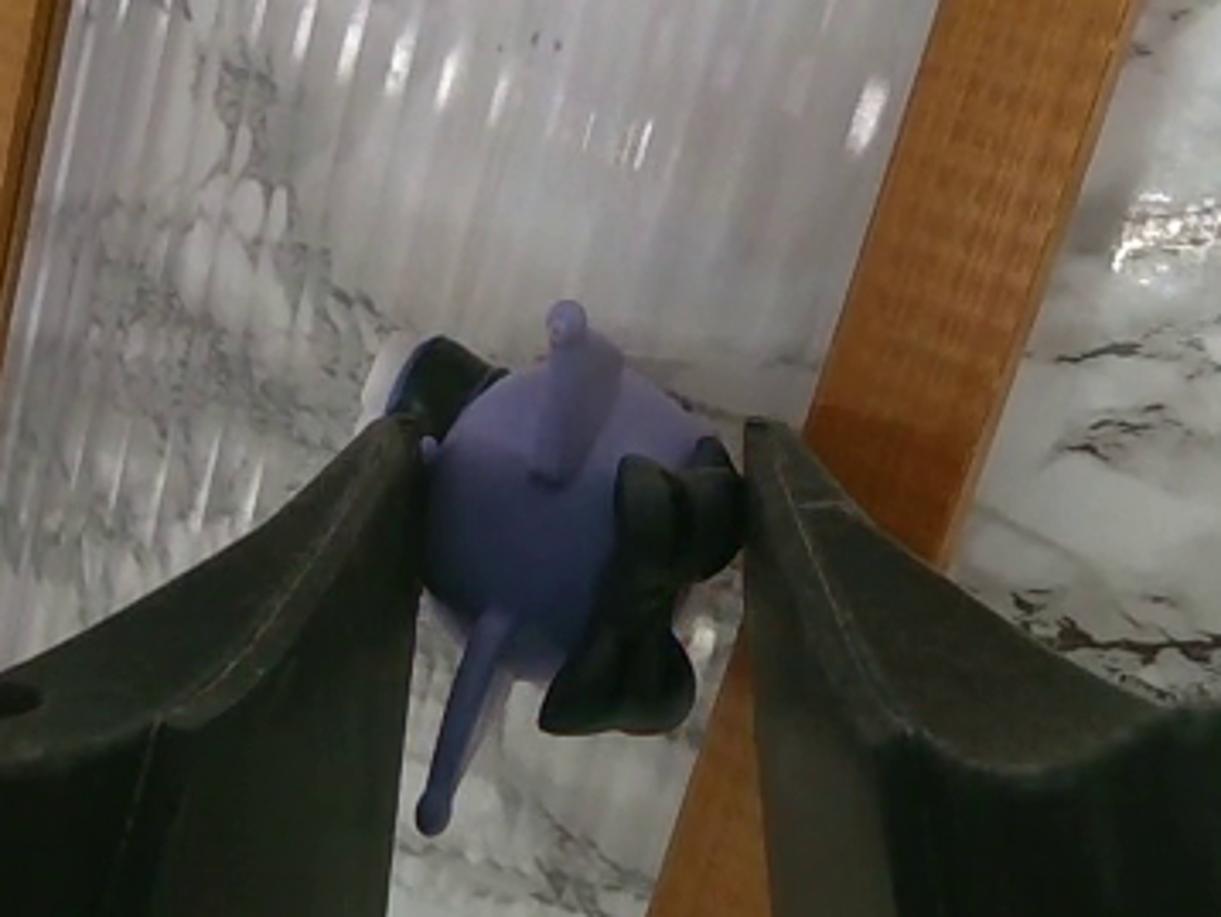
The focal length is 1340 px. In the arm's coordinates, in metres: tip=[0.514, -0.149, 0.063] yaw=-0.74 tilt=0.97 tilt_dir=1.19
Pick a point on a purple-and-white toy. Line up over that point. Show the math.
Purple-and-white toy: at (584, 495)
Where the gripper would land: (586, 457)
Gap right in the image ≈ 0.006 m
Gap up in the image ≈ -0.002 m
Image right, in the arm's axes = (cos(yaw), sin(yaw)) = (cos(-0.74), sin(-0.74)) = (0.738, -0.674)
Image up, in the arm's axes = (-sin(yaw), cos(yaw)) = (0.674, 0.738)
Move = gap right * image right + gap up * image up = 0.006 * (0.738, -0.674) + (-0.002) * (0.674, 0.738) = (0.003, -0.006) m
New position = tip + move = (0.514, -0.149) + (0.003, -0.006) = (0.517, -0.155) m
Length of the move = sqrt(0.003^2 + (-0.006)^2) = 0.007 m
Already lined up (within 0.02 m)? 0.007 < 0.02, so yes
